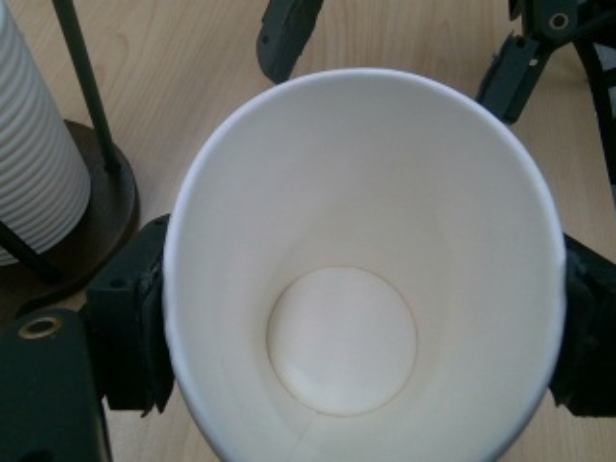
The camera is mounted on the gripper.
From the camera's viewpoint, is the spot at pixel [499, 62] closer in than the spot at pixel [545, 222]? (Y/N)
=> N
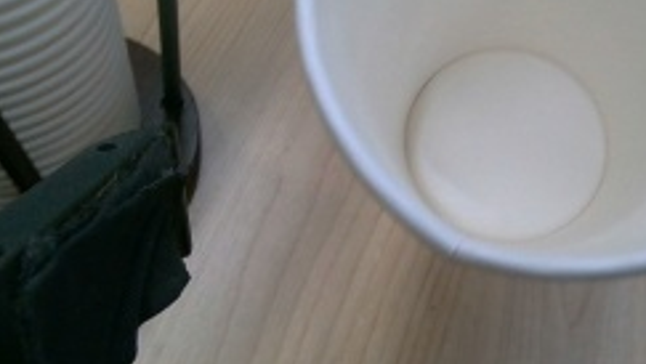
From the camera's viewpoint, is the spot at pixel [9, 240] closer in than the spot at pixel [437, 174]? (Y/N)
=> Y
